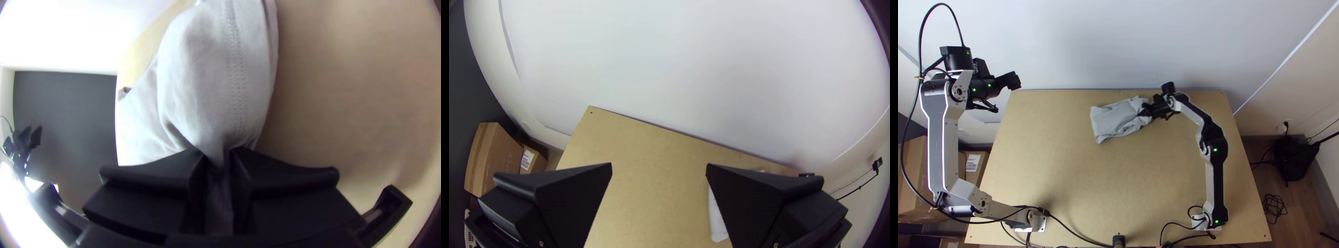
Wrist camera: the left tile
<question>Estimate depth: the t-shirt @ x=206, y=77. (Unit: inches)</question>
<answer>3.1 in</answer>
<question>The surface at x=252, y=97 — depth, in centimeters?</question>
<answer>7.8 cm</answer>
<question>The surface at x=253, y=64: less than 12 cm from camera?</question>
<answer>yes</answer>
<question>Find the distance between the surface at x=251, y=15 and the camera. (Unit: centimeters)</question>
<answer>7.8 cm</answer>
